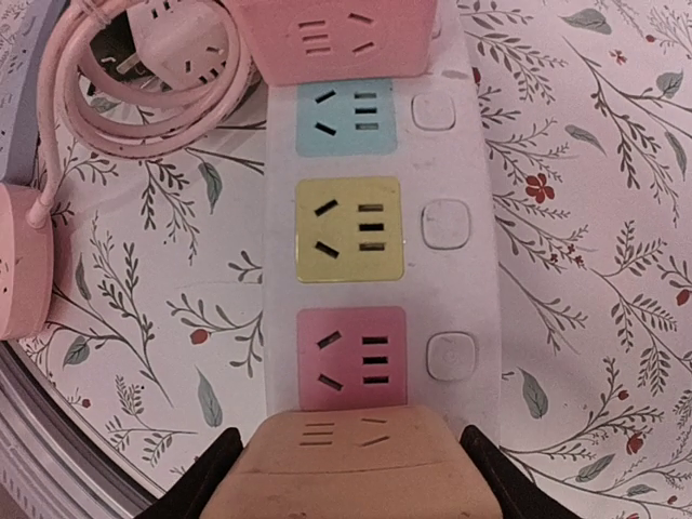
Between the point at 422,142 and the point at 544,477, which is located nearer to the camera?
the point at 422,142

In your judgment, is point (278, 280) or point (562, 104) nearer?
point (278, 280)

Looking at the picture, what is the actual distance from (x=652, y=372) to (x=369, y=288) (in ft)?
0.515

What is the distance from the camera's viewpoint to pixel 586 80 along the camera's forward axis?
148mm

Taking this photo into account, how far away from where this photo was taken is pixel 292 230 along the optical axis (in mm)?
116

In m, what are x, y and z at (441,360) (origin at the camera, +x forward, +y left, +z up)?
(0.111, -0.030, -0.032)

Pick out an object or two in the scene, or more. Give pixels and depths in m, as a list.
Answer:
- long white plastic power strip (470, 293): 0.112 m
- tan cube-shaped plastic plug (346, 455): 0.073 m

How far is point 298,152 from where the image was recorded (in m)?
0.118

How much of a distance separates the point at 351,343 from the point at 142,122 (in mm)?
173

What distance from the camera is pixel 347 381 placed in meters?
0.111

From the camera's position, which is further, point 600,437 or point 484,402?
point 600,437

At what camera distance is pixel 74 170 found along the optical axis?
0.187m

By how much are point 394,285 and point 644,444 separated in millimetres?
171

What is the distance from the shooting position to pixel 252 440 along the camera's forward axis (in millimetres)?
83

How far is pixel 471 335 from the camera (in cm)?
11.1

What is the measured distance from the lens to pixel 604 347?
0.463ft

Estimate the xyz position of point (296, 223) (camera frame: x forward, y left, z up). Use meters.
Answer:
(0.116, 0.016, 0.011)

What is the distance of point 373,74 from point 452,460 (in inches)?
4.57
